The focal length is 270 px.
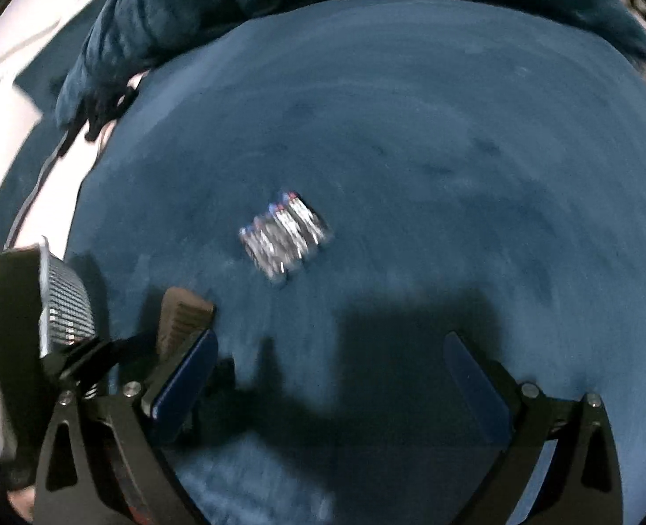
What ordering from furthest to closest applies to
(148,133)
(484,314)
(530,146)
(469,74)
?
1. (148,133)
2. (469,74)
3. (530,146)
4. (484,314)

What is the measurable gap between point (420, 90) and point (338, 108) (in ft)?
0.253

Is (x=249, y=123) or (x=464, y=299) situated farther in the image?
(x=249, y=123)

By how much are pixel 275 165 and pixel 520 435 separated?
22.0cm

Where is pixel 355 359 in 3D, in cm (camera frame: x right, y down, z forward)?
(1.8, 5.3, 14.1)

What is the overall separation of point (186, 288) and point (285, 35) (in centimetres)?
38.4

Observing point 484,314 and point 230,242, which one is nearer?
point 484,314

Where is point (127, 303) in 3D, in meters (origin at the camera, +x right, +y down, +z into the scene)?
(-0.184, 0.039, 0.205)

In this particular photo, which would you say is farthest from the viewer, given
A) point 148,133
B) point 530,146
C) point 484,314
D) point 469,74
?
point 148,133

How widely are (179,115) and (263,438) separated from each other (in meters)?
0.381

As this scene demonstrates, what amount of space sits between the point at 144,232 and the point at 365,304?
0.222 metres

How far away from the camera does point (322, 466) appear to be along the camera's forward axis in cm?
12.4

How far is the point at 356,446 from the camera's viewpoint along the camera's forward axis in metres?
0.124

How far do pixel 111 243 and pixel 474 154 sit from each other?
0.366 m

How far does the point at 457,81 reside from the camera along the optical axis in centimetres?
18.8

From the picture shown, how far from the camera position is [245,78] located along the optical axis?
0.276m

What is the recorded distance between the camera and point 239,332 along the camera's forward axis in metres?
0.166

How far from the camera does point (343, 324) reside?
150 mm

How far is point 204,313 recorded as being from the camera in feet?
0.558

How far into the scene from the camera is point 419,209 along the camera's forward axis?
0.520ft

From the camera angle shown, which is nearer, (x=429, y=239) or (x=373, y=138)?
(x=429, y=239)

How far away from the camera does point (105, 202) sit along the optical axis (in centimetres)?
27.9

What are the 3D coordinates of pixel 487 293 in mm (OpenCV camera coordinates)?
(92, 18, 131)
